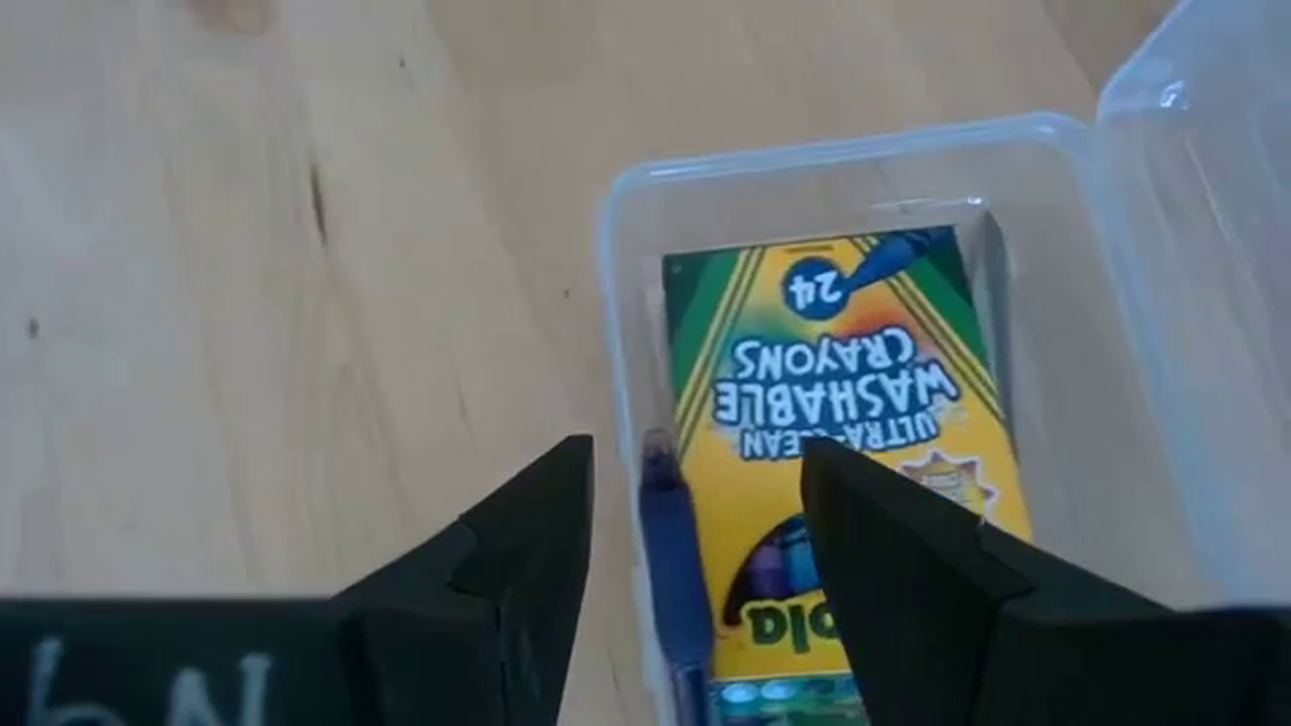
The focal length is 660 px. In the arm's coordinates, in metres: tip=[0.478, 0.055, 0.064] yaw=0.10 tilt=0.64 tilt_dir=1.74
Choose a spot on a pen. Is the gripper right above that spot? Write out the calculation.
Pen: pixel (678, 591)
Spot straight below the gripper: (700, 488)
Gap right in the image ≈ -0.005 m
Gap up in the image ≈ -0.020 m
Image right, in the arm's axes = (cos(yaw), sin(yaw)) = (cos(0.10), sin(0.10)) = (0.995, 0.100)
Image up, in the arm's axes = (-sin(yaw), cos(yaw)) = (-0.100, 0.995)
Move = gap right × image right + gap up × image up = -0.005 × (0.995, 0.100) + (-0.020) × (-0.100, 0.995) = (-0.003, -0.020) m
New position = tip + move = (0.478, 0.055) + (-0.003, -0.020) = (0.475, 0.035) m
Length of the move = √((-0.003)² + (-0.020)²) = 0.02022 m
Lined up (within 0.02 m)? 0.02022 ≥ 0.02, so no
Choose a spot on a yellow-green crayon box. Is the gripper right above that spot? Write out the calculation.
Yellow-green crayon box: pixel (828, 345)
Spot straight below the gripper: (700, 488)
Gap right in the image ≈ 0.028 m
Gap up in the image ≈ 0.030 m
Image right, in the arm's axes = (cos(yaw), sin(yaw)) = (cos(0.10), sin(0.10)) = (0.995, 0.100)
Image up, in the arm's axes = (-sin(yaw), cos(yaw)) = (-0.100, 0.995)
Move = gap right × image right + gap up × image up = 0.028 × (0.995, 0.100) + 0.030 × (-0.100, 0.995) = (0.025, 0.033) m
New position = tip + move = (0.478, 0.055) + (0.025, 0.033) = (0.503, 0.088) m
Length of the move = √(0.025² + 0.033²) = 0.041 m
Lined up (within 0.02 m)? 0.041 ≥ 0.02, so no
